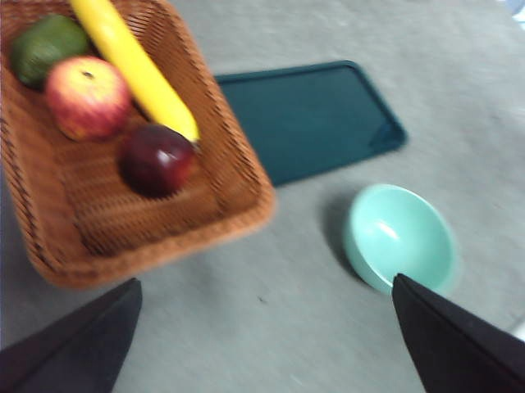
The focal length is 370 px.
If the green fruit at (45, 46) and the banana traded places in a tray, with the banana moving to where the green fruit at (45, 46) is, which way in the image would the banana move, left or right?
Left

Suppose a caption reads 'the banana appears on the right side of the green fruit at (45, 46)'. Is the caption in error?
No

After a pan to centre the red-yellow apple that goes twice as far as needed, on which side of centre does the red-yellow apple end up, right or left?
Right

